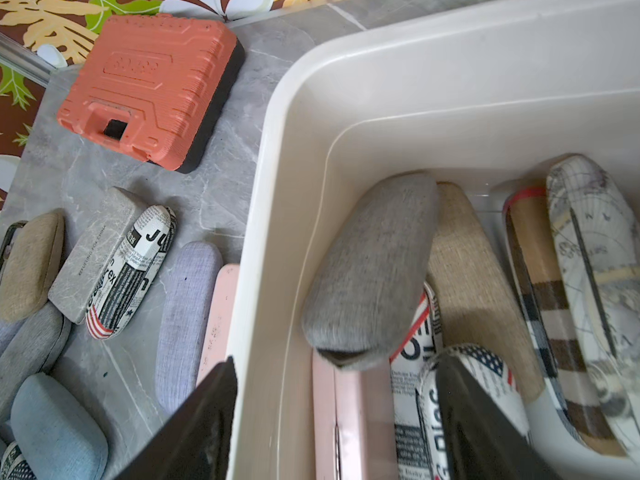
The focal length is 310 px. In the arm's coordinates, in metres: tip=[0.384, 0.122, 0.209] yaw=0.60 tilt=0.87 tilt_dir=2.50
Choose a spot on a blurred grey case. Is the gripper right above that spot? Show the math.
Blurred grey case: pixel (370, 271)
Going straight down, the gripper lands at: (368, 362)
Error right in the image ≈ 0.001 m
Error up in the image ≈ 0.039 m
Image right, in the arm's axes = (cos(yaw), sin(yaw)) = (cos(0.60), sin(0.60)) = (0.825, 0.565)
Image up, in the arm's axes = (-sin(yaw), cos(yaw)) = (-0.565, 0.825)
Move = error right · image right + error up · image up = 0.001 · (0.825, 0.565) + 0.039 · (-0.565, 0.825) = (-0.021, 0.033) m
Goal = tip + move = (0.384, 0.122) + (-0.021, 0.033) = (0.363, 0.155) m
Length of the move = √((-0.021)² + 0.033²) = 0.039 m
Lined up (within 0.02 m)? 0.039 ≥ 0.02, so no
